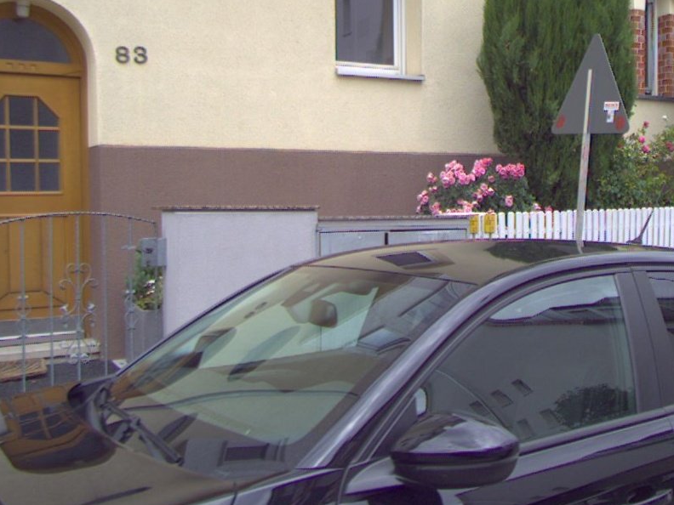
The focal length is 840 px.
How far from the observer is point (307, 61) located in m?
7.74

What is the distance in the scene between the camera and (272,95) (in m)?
7.67

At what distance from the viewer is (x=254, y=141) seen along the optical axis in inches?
298

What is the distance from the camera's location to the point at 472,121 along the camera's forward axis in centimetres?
872

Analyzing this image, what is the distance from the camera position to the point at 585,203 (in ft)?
23.0

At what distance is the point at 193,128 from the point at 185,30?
813 millimetres

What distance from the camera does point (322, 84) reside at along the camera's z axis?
7.84 meters

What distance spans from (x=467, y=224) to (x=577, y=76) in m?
1.38

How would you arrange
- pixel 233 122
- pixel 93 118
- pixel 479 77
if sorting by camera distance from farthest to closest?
pixel 479 77 → pixel 233 122 → pixel 93 118

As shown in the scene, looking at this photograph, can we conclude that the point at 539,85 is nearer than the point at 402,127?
Yes

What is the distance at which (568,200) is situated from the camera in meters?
7.69

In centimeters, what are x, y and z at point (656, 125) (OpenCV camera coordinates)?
(394, -150, 1004)

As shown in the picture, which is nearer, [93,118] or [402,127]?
[93,118]

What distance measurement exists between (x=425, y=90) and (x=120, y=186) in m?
3.23

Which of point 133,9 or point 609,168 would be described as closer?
point 133,9

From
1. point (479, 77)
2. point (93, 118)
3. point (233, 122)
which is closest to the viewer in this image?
point (93, 118)

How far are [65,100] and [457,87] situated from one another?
3.86 m

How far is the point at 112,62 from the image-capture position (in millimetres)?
6940

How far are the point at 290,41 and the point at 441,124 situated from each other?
182 cm

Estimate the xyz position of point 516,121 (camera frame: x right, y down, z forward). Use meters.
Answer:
(1.70, -1.19, 7.76)

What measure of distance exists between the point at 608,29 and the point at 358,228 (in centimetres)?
310

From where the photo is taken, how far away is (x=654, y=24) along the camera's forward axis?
10.3 metres

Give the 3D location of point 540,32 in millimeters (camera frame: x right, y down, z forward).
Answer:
(1888, -1947, 7546)
